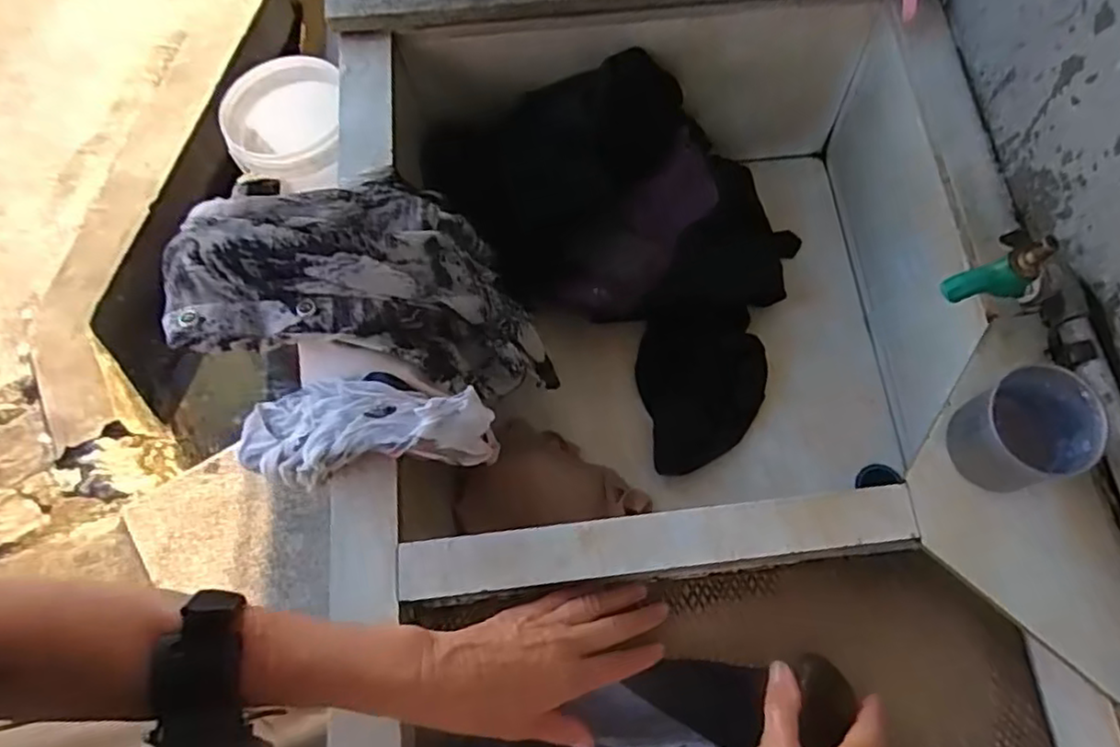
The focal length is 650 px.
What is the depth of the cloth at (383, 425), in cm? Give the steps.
Edges: (237, 447), (492, 412)
True size: about 17.4 cm
Size in the image = sqrt((492 - 237)^2 + (447 - 412)^2) = 257 px
Depth = focal length * true size / size in the image = 650 * 17.4 / 257 = 44.0 cm
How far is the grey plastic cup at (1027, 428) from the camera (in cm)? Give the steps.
Edges: (946, 429), (1109, 429)
True size: about 10.7 cm
Size in the image = 1109 - 946 = 163 px
Depth = focal length * true size / size in the image = 650 * 10.7 / 163 = 42.7 cm
